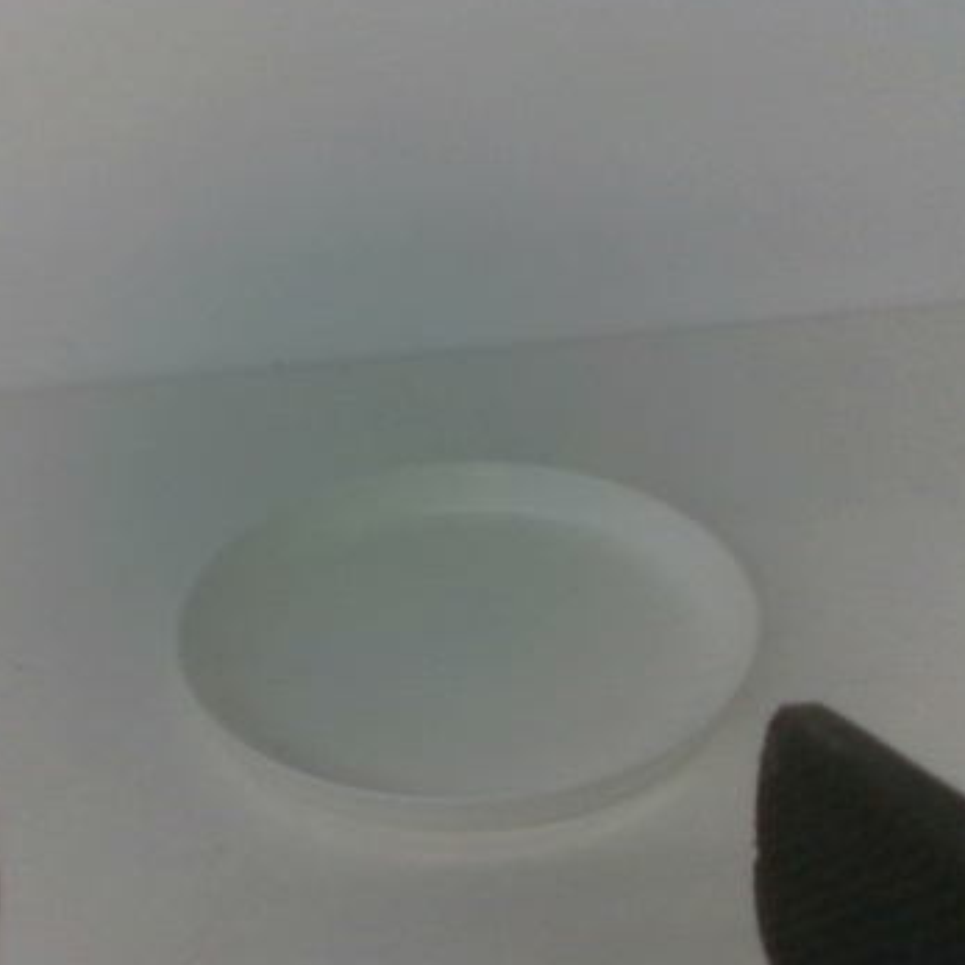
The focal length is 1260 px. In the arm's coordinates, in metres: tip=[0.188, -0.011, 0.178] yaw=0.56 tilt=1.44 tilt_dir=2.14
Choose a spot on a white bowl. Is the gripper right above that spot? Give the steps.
White bowl: pixel (471, 641)
Spot straight below the gripper: below the image
Offset right in the image ≈ 0.029 m
Offset up in the image ≈ 0.244 m
Image right, in the arm's axes = (cos(yaw), sin(yaw)) = (cos(0.56), sin(0.56)) = (0.847, 0.531)
Image up, in the arm's axes = (-sin(yaw), cos(yaw)) = (-0.531, 0.847)
Move = offset right × image right + offset up × image up = 0.029 × (0.847, 0.531) + 0.244 × (-0.531, 0.847) = (-0.105, 0.222) m
Goal = tip + move = (0.188, -0.011) + (-0.105, 0.222) = (0.083, 0.211) m
Length of the move = √((-0.105)² + 0.222²) = 0.246 m
Lined up (within 0.02 m)? 0.246 ≥ 0.02, so no
